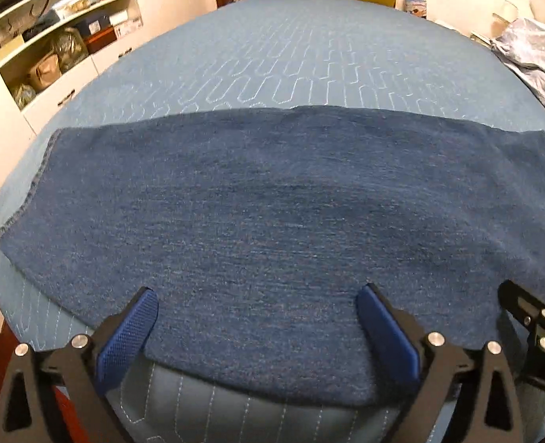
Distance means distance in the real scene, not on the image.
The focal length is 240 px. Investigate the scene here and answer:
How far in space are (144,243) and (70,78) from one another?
1374 mm

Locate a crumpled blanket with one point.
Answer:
[541, 59]

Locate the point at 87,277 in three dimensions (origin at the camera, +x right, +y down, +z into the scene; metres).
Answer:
(-0.091, 0.028, 0.094)

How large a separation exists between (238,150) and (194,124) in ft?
0.15

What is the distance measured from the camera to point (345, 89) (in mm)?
172

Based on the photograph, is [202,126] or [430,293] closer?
[430,293]

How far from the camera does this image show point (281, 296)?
8.8cm

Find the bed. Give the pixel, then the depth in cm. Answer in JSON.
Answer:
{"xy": [299, 47], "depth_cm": 24.0}

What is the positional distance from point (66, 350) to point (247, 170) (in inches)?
4.29

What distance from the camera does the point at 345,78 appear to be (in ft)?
0.61

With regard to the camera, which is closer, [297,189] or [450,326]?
[450,326]

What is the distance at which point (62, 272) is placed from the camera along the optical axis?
0.311 ft

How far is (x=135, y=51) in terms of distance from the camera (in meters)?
0.32

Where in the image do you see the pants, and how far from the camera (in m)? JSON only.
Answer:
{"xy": [259, 214], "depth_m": 0.107}

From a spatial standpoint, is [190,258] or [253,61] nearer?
[190,258]

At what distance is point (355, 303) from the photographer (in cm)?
8.5

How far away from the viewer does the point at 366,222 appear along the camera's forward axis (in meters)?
0.10

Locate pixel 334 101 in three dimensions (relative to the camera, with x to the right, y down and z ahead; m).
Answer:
(0.047, -0.087, 0.160)

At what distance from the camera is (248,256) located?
0.10 metres

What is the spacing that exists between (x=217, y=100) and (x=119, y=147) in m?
0.08
